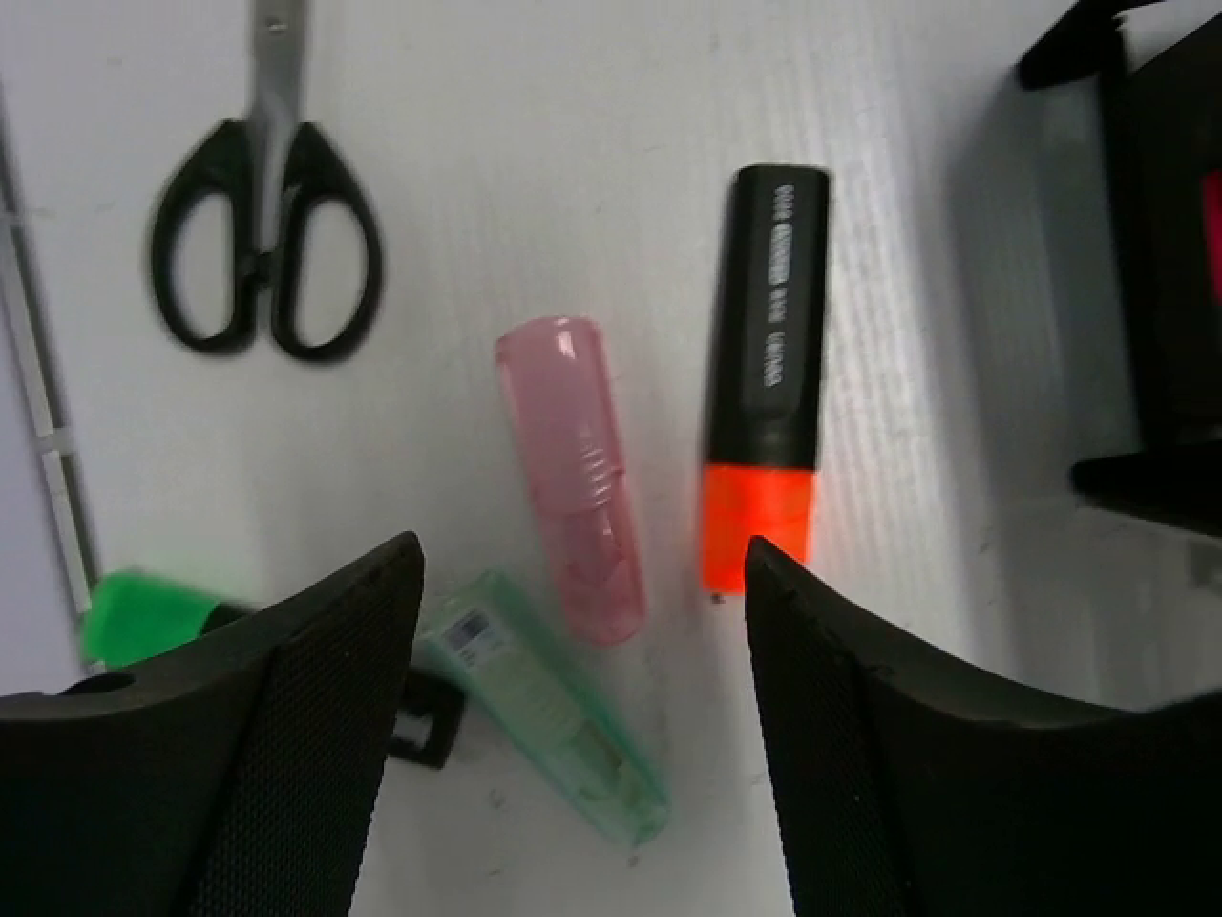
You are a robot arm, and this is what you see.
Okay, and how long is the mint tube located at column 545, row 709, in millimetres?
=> I'd say 88 millimetres.
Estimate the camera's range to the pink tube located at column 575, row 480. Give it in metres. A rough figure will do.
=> Estimated at 0.19 metres.
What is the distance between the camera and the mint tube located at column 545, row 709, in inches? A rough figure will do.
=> It's 8 inches away.
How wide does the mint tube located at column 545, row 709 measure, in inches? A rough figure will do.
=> Looks like 1 inch.
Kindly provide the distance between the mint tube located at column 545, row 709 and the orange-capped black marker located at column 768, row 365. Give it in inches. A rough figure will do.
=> Straight line: 4 inches.
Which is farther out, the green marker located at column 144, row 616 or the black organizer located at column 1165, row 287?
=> the green marker
